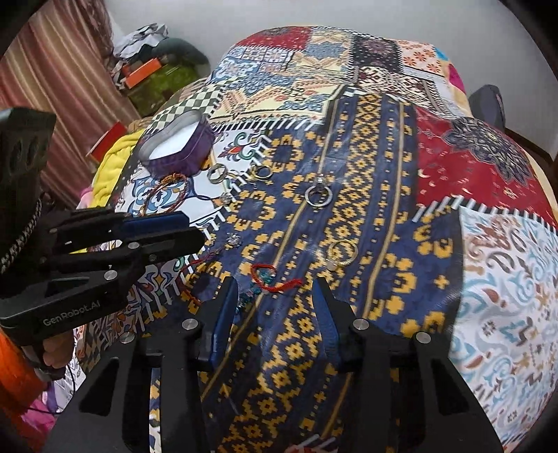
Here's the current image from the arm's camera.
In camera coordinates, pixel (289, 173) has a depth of 19.4 cm.
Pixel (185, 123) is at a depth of 24.3 cm.
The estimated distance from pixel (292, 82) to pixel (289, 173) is 14.8 cm.
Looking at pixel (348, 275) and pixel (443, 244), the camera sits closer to pixel (443, 244).
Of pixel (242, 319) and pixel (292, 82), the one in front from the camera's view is pixel (242, 319).
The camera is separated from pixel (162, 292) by 14.3 cm.
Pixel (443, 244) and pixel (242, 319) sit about 12.4 cm from each other.
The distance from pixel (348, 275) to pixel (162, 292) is 13.3 cm.
